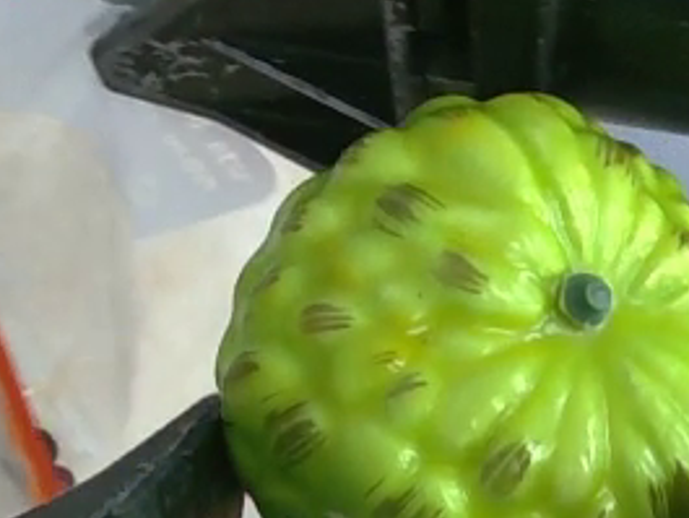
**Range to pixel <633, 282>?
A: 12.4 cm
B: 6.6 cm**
A

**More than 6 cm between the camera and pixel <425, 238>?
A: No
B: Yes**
B

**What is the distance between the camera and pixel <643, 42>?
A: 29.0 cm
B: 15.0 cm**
B

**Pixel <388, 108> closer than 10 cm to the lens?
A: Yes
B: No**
B

